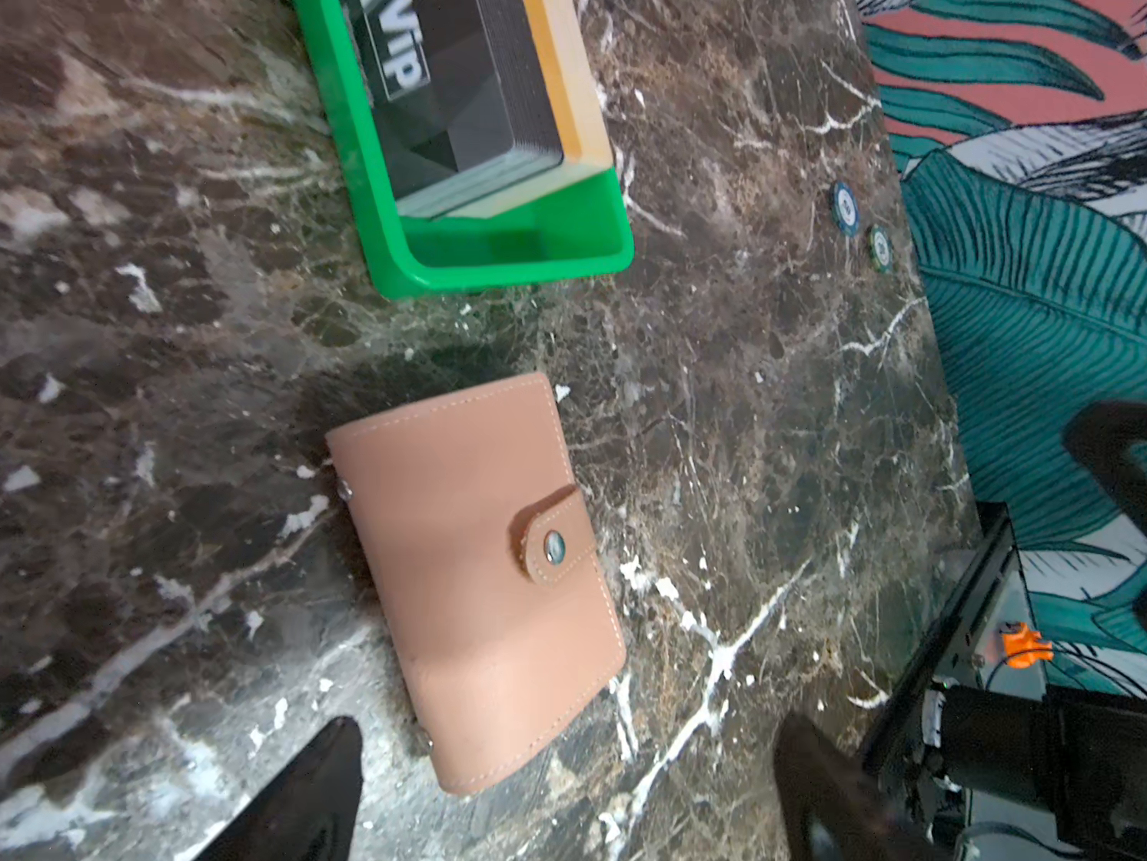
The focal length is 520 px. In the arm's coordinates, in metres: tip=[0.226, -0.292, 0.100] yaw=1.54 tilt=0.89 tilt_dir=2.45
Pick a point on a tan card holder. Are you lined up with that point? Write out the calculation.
Tan card holder: pixel (463, 495)
Where the gripper would land if lowered vertically: (411, 676)
Offset right in the image: about 0.008 m
Offset up in the image: about 0.048 m
Image right, in the arm's axes = (cos(yaw), sin(yaw)) = (cos(1.54), sin(1.54)) = (0.031, 1.000)
Image up, in the arm's axes = (-sin(yaw), cos(yaw)) = (-1.000, 0.031)
Move = offset right * image right + offset up * image up = 0.008 * (0.031, 1.000) + 0.048 * (-1.000, 0.031) = (-0.048, 0.009) m
Target = tip + move = (0.226, -0.292) + (-0.048, 0.009) = (0.178, -0.283) m
Distance to move = sqrt((-0.048)^2 + 0.009^2) = 0.049 m
Lined up (within 0.02 m)? 0.049 >= 0.02, so no
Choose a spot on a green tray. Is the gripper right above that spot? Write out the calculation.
Green tray: pixel (565, 238)
Where the gripper would land if lowered vertically: (411, 676)
Offset right in the image: about 0.056 m
Offset up in the image: about 0.149 m
Image right, in the arm's axes = (cos(yaw), sin(yaw)) = (cos(1.54), sin(1.54)) = (0.031, 1.000)
Image up, in the arm's axes = (-sin(yaw), cos(yaw)) = (-1.000, 0.031)
Move = offset right * image right + offset up * image up = 0.056 * (0.031, 1.000) + 0.149 * (-1.000, 0.031) = (-0.147, 0.061) m
Target = tip + move = (0.226, -0.292) + (-0.147, 0.061) = (0.079, -0.231) m
Distance to move = sqrt((-0.147)^2 + 0.061^2) = 0.159 m
Lined up (within 0.02 m)? 0.159 >= 0.02, so no
